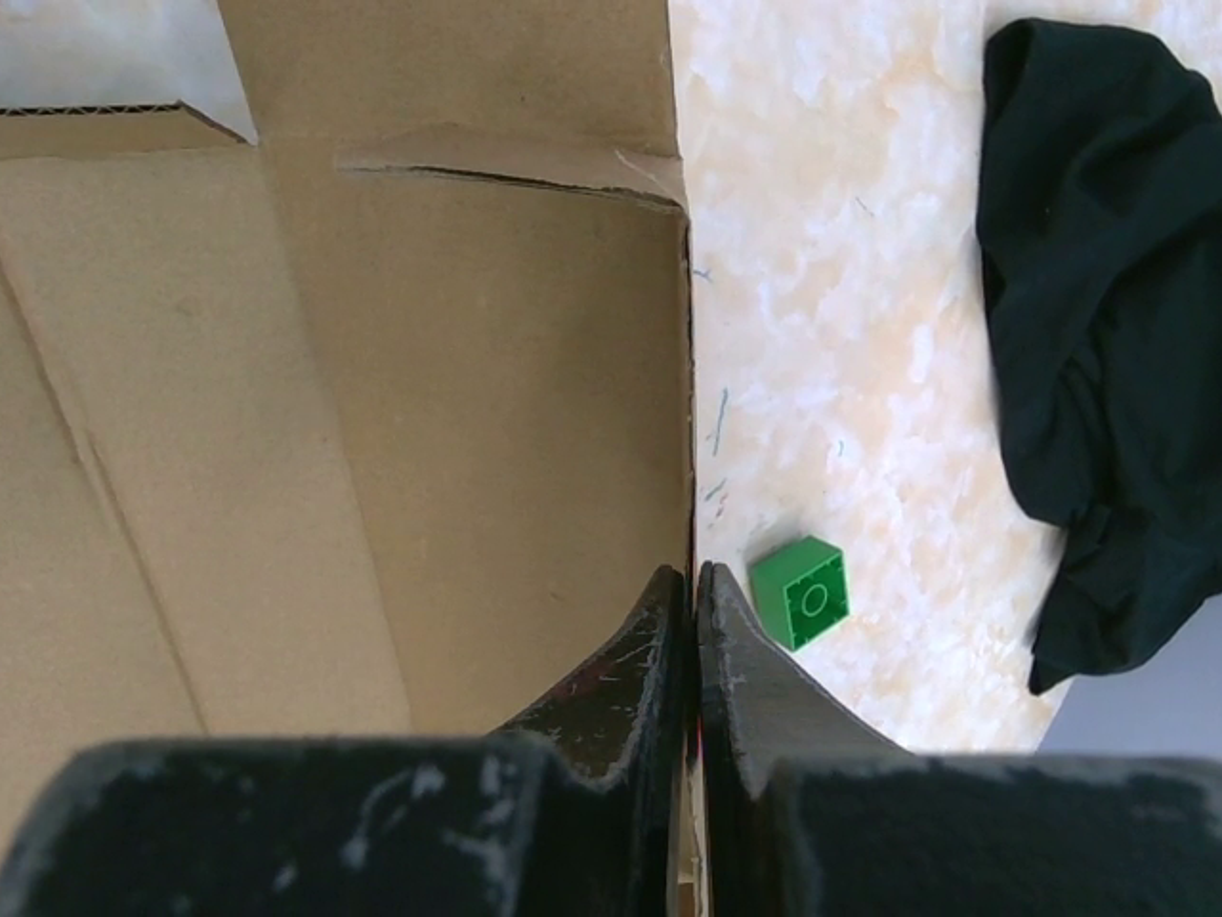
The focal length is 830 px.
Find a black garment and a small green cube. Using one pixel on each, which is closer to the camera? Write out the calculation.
Black garment: pixel (1173, 363), depth ≈ 41.8 cm
Small green cube: pixel (797, 581), depth ≈ 31.5 cm
Depths: 31.5 < 41.8
Answer: small green cube
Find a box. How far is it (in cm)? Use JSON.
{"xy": [302, 472], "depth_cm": 20.8}
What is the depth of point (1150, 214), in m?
0.369
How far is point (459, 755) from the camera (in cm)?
3.3
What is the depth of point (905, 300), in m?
0.340
